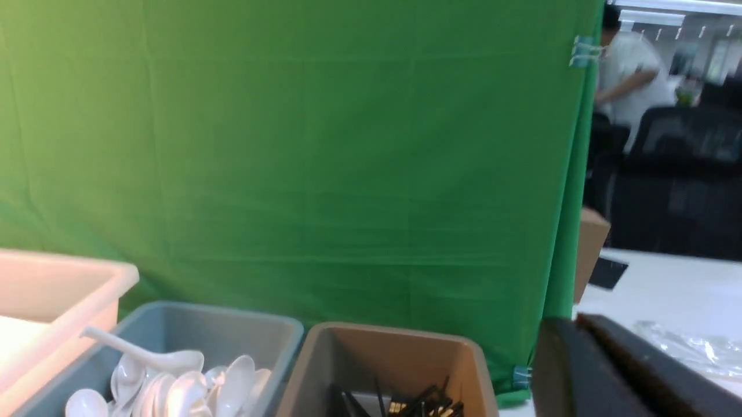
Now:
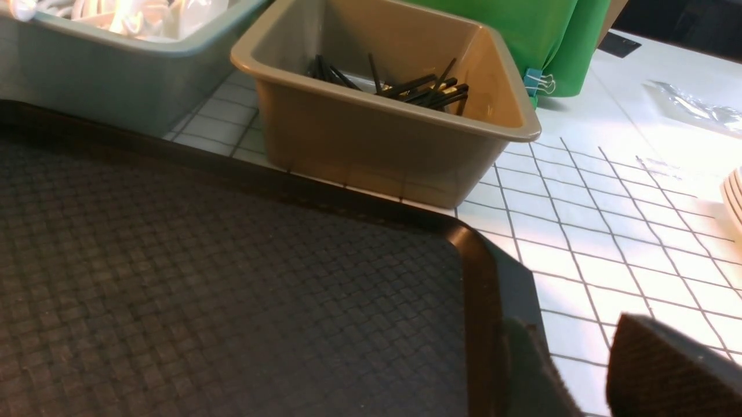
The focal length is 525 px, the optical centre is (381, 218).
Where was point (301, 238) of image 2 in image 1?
out of view
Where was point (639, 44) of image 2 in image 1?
[626, 265]
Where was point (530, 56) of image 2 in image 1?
[513, 358]
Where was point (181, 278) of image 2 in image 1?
out of view
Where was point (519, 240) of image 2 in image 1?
out of view
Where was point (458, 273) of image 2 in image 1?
out of view
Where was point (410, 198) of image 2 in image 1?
out of view
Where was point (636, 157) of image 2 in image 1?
out of view
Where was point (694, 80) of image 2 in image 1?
[685, 302]
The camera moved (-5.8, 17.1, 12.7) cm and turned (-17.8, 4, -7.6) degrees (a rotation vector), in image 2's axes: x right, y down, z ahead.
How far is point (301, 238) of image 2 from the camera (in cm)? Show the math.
Same point in image 1: out of view, so can't triangulate
Depth: about 35.3 cm
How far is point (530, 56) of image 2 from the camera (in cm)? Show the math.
Same point in image 1: (513, 358)
Lens distortion: small
Corrected for the turn = (513, 358) rotated by (17.8, -4, 7.6) degrees = (462, 204)
Parallax in y = 204 - 56 = 148 px
Pixels from centre = 204 - 218 = -14 px
Depth = (focal length * move down - pixels from centre * move ahead) / parallax = (525 * 17.1 - (-14) * 12.7) / 148 = (8977.5 - (-177.8)) / 148 = 9155.3 / 148 = 61.9 cm
